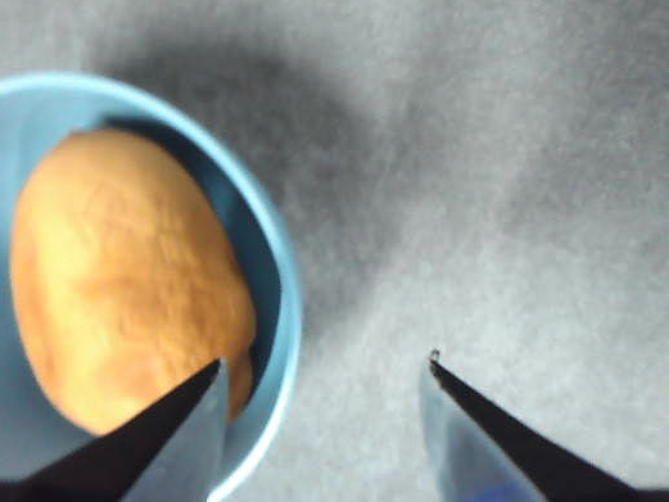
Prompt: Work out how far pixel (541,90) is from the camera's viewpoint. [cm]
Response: It's roughly 17.6 centimeters from the lens.

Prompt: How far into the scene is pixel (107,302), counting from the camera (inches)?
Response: About 5.9 inches.

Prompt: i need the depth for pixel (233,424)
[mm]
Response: 175 millimeters from the camera.

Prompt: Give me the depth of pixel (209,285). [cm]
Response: 16.3 centimeters, roughly.

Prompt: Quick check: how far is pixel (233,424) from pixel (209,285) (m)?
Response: It comes to 0.045 meters.

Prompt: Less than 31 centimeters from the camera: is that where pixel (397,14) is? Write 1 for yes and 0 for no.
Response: 1

